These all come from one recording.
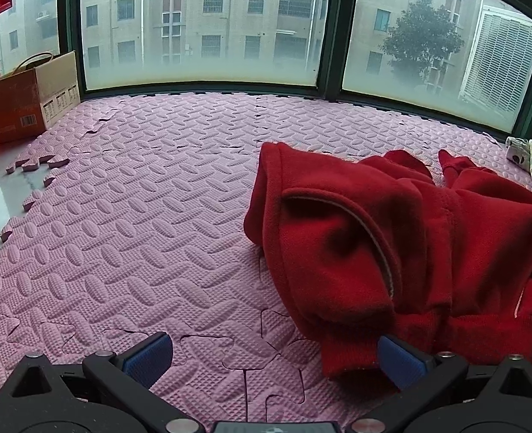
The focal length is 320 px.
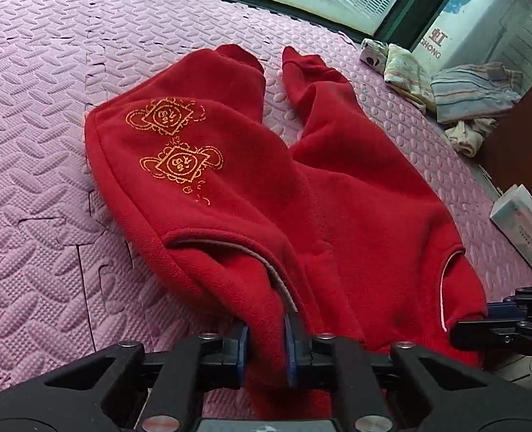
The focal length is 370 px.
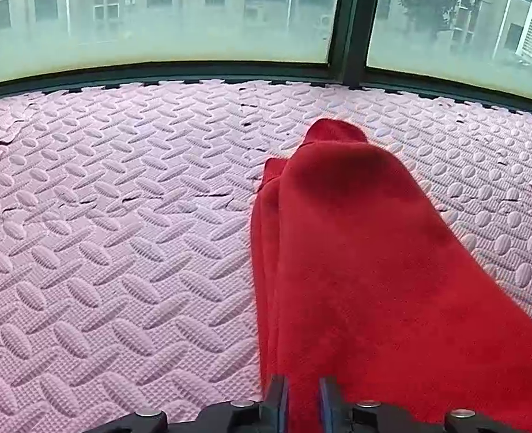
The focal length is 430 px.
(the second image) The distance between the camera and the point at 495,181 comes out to 61.8 centimetres.
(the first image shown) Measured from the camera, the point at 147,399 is 6.6 centimetres away.
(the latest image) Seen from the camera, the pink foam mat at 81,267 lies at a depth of 27.4 centimetres.
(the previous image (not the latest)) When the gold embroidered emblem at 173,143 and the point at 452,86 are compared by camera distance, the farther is the point at 452,86.
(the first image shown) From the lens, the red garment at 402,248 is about 18.6 centimetres away.
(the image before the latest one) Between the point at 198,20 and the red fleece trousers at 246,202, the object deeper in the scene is the point at 198,20.
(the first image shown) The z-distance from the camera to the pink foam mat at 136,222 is 28.5 centimetres.
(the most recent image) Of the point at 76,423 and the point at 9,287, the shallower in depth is the point at 76,423.
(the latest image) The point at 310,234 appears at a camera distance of 24.3 centimetres.
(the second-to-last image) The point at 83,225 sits 22.4 centimetres from the camera.
